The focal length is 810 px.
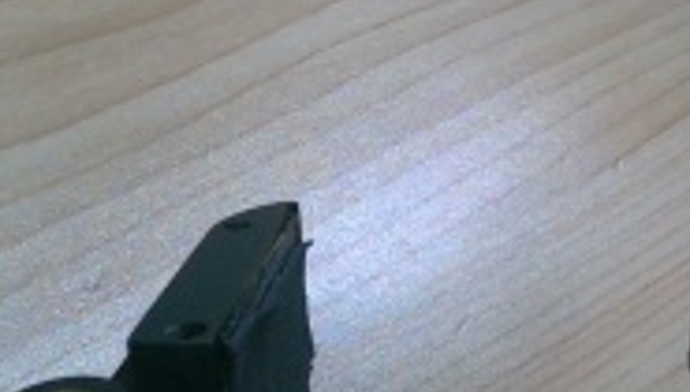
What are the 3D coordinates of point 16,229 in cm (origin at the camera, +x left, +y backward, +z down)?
(4.6, -12.2, 0.5)

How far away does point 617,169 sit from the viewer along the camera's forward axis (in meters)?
0.153

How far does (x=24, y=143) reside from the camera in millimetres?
129

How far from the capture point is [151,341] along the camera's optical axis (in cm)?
7.2

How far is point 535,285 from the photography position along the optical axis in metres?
0.136

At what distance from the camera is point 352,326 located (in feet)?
0.410

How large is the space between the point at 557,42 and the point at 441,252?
58 millimetres

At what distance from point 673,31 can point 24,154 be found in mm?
134

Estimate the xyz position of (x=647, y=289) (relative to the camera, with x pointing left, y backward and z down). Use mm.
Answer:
(-55, -141, 17)

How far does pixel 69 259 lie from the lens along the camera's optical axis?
121 millimetres

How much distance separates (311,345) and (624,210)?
0.069 m

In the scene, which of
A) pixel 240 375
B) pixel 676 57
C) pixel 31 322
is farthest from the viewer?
pixel 676 57

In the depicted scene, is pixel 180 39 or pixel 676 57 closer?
pixel 180 39

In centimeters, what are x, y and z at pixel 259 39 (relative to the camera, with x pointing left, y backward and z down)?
(1.4, -14.9, -2.7)

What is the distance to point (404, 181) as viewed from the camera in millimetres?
141

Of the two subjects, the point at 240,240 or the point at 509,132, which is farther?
the point at 509,132

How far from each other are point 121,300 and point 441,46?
0.077 meters

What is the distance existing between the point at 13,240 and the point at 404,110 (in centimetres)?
6.7

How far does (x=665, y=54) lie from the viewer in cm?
17.3

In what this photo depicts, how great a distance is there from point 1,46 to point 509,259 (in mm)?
88

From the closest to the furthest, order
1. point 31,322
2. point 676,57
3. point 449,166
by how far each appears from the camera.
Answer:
point 31,322 < point 449,166 < point 676,57

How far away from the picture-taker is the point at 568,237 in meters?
0.143

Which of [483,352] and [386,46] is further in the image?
[386,46]
